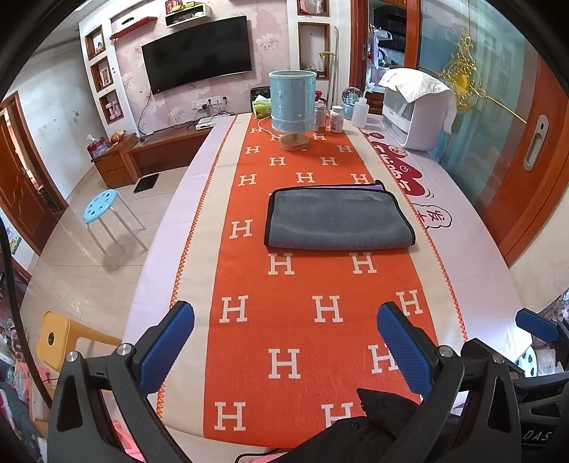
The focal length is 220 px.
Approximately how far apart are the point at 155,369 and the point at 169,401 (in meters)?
0.284

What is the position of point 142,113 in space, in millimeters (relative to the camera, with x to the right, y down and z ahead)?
(-1625, -1471, 1814)

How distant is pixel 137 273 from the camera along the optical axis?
4.217 ft

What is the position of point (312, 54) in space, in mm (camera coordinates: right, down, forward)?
(283, -1800, 1521)

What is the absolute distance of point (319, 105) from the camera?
64.7 centimetres

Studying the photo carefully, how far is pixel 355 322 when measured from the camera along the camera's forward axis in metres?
0.314

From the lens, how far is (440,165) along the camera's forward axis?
62.0 centimetres

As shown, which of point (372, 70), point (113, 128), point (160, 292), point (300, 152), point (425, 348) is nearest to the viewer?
point (425, 348)

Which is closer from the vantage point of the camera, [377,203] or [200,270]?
[200,270]

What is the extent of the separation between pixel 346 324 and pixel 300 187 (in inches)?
13.01

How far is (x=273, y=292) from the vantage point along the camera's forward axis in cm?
35.5

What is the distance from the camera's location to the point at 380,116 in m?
0.913

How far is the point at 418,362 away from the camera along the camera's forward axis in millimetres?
64

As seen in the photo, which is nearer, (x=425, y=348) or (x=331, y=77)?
(x=425, y=348)

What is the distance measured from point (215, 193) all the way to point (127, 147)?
215.1 centimetres

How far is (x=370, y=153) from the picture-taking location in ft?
2.087

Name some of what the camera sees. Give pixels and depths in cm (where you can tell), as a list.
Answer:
- blue stool (101, 206): 102.9 cm
- pale blue lamp (292, 107): 52.6 cm
- orange runner (285, 321): 32.3 cm
- white appliance (416, 113): 53.9 cm
- grey towel (338, 222): 43.1 cm
- long table (473, 250)

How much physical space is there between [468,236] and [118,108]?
3.065 meters
